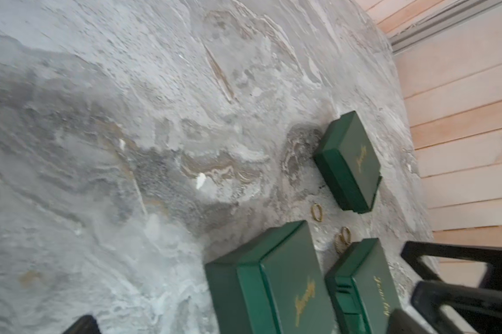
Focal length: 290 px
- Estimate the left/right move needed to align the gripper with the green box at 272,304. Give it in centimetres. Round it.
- Lining my fingers up with the green box at 272,304 takes a sideways move of 2 cm right.
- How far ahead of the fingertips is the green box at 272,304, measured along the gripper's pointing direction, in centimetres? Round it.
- Only counting the approach direction, the green box at 272,304 is forward of the fingertip plane by 6 cm.
